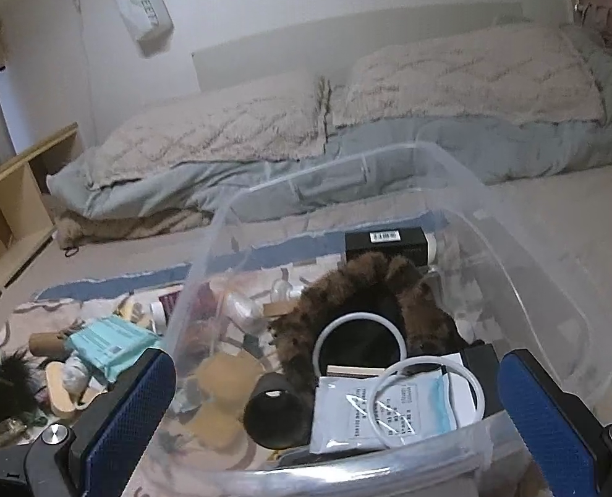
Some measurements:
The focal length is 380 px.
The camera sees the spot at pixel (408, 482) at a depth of 5.3 in.
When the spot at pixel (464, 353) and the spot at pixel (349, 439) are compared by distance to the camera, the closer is the spot at pixel (349, 439).
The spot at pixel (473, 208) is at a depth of 12.0 in.
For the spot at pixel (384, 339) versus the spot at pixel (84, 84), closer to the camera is the spot at pixel (384, 339).
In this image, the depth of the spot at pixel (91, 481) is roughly 2.4 in.
